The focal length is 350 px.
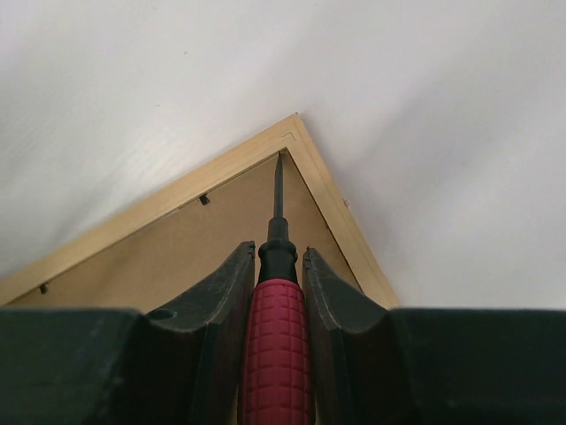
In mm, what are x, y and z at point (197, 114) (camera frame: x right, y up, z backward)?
(-56, 63, -225)

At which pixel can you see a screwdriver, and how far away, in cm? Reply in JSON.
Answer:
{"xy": [276, 345], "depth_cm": 9.8}

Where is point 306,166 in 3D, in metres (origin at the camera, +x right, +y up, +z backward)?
(0.013, 0.028, -0.209)

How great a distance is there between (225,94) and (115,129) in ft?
0.262

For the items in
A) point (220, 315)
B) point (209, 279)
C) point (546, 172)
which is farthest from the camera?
point (546, 172)

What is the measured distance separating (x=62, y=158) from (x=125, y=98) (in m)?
0.061

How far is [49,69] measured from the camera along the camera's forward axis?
0.781 feet

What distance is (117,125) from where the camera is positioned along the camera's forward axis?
0.232m

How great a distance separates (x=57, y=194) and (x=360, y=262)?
0.690 feet

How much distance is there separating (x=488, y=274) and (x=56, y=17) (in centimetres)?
32.8

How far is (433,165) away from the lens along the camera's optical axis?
206mm

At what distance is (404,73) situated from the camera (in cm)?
20.6

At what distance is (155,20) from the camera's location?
22.7 centimetres

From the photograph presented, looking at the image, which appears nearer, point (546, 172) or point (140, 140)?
point (546, 172)

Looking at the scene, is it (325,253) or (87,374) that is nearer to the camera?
(87,374)

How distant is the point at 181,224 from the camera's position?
0.736 ft

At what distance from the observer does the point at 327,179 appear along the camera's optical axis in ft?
0.681

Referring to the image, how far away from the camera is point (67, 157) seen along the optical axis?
0.780ft
